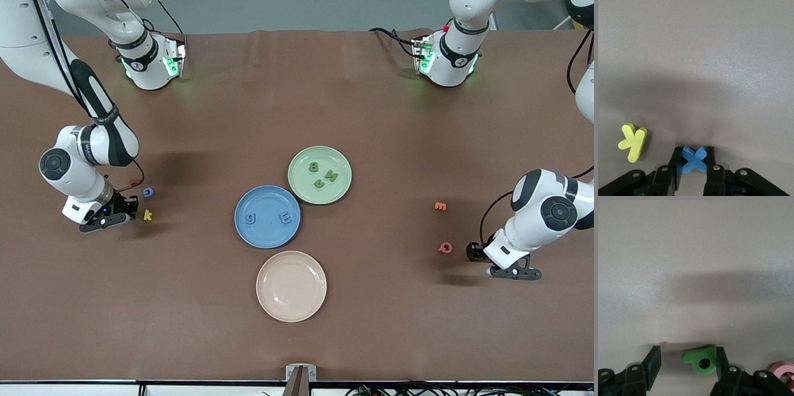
(1) Distance of the surface at 649,180 relative to the blue X-shaped letter at 694,159?
A) 4.7 centimeters B) 7.6 centimeters C) 12.2 centimeters
Solution: A
(2) distance from the surface at 762,95 to the surface at 771,94?
Solution: 0.9 centimeters
(3) Of the blue X-shaped letter at 694,159 and the surface at 738,169, which lies nearer to the camera?
A) the surface at 738,169 B) the blue X-shaped letter at 694,159
Solution: A
(4) From the camera, how far is the surface at 784,66?
A) 14.5 centimeters B) 32.1 centimeters C) 9.8 centimeters D) 21.6 centimeters
Solution: A
(5) What's the camera depth reading for the surface at 727,85?
A) 14.9 centimeters B) 7.0 centimeters
Solution: A
(6) how far away is the surface at 649,180 from the camera in this shot
A) 53.9 centimeters B) 5.1 centimeters C) 24.6 centimeters D) 11.3 centimeters
Solution: D
(7) Distance between the surface at 761,52 and the surface at 738,169 please
A) 10.5 centimeters B) 4.9 centimeters
Solution: A
